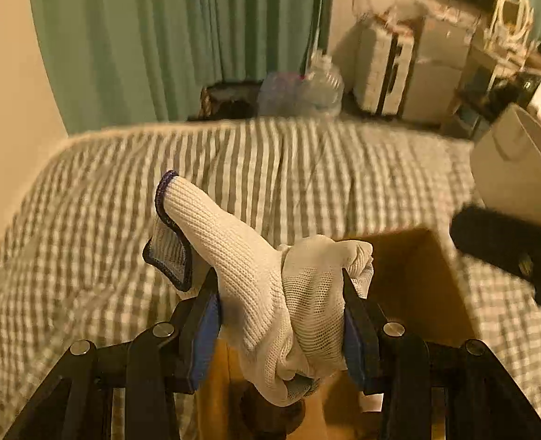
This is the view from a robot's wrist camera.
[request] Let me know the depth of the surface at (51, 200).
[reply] 36.2 cm
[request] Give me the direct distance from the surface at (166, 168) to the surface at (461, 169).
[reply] 48.7 cm
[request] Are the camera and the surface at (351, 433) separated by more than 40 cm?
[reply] no
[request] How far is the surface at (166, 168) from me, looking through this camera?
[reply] 40.6 cm
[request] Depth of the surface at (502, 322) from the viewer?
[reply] 25.7 cm
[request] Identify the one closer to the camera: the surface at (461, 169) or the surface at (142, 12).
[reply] the surface at (461, 169)
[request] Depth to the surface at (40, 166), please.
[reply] 41.7 cm
